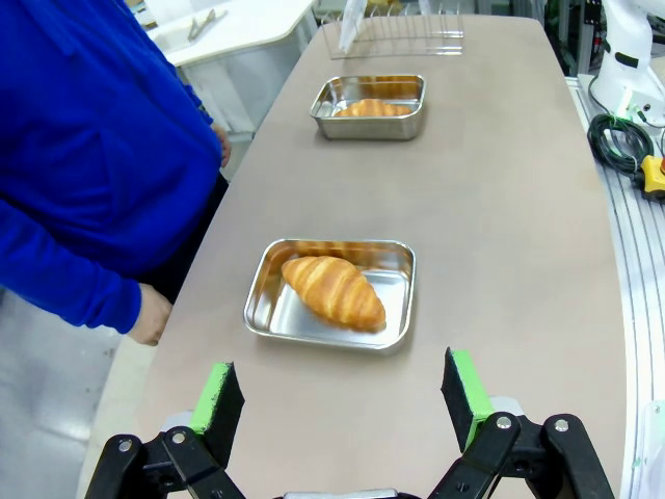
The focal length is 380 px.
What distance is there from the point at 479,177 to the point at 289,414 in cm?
40.5

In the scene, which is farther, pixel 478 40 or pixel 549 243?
pixel 478 40

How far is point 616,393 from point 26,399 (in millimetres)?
2573

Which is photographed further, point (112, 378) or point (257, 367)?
point (112, 378)

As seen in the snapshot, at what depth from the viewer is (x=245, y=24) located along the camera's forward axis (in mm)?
1110

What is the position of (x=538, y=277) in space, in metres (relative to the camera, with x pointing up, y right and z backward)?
(-0.026, 0.247, -0.406)

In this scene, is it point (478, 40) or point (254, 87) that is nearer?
point (478, 40)

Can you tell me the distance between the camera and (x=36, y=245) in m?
0.357

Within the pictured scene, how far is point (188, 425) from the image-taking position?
0.099m

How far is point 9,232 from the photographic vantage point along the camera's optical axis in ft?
1.050

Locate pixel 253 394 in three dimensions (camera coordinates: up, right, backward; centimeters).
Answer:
(-16.4, -9.4, -41.6)

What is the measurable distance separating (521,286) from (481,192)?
0.496 feet

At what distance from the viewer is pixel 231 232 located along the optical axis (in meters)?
0.566

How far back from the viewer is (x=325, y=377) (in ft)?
1.336

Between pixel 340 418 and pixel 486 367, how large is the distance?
0.546ft

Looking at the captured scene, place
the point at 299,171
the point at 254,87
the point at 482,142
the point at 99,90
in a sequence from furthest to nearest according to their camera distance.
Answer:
the point at 254,87
the point at 299,171
the point at 482,142
the point at 99,90

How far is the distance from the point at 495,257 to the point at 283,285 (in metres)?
0.270

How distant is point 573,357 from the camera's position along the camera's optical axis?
344 mm

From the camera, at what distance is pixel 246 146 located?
7.153 ft

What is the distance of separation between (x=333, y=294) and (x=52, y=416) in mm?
2008

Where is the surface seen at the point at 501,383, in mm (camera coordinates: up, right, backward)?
(-135, 177, -355)

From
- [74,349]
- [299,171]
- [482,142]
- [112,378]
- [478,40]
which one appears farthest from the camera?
[74,349]

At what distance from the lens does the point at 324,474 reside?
34.7 centimetres
